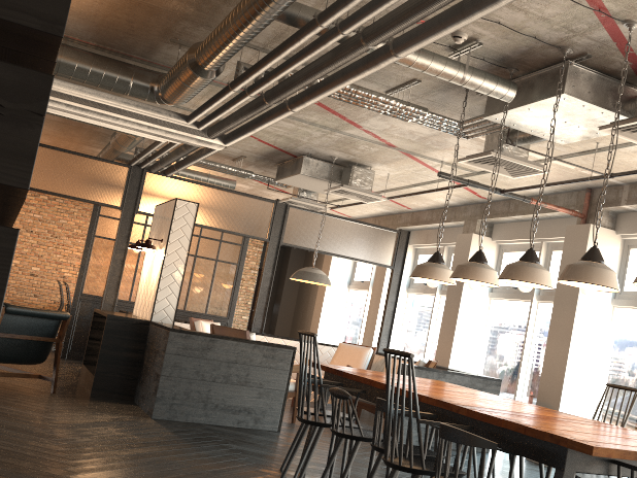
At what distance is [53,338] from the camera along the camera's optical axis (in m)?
8.96

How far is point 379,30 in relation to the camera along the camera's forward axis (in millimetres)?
4777

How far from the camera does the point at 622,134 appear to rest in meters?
5.59

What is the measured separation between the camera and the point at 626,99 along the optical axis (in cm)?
568

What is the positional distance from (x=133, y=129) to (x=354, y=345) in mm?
4100

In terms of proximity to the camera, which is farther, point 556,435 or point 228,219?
point 228,219

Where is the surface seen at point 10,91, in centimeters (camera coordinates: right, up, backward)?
(-71, 35, -230)

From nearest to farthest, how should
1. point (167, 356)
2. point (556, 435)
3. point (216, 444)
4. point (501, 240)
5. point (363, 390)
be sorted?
point (556, 435) → point (363, 390) → point (216, 444) → point (167, 356) → point (501, 240)

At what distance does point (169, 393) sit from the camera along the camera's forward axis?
26.8 feet

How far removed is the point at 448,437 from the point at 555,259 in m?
7.07

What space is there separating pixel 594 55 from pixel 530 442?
2.72 m

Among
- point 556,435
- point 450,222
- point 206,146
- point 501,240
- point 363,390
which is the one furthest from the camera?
point 450,222

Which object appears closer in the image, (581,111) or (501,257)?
(581,111)

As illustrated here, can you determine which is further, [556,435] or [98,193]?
[98,193]

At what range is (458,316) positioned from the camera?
37.9ft

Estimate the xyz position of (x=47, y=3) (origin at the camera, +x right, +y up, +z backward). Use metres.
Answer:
(-0.64, 0.57, -2.33)

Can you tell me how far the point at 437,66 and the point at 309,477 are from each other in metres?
3.01

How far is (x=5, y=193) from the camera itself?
2526 mm

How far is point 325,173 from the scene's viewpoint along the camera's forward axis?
11.0m

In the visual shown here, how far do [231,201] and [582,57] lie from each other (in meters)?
7.88

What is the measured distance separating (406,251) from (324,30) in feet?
27.2

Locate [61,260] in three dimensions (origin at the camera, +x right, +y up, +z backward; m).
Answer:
(-4.40, -0.41, -16.63)

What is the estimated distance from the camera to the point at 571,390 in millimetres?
8852
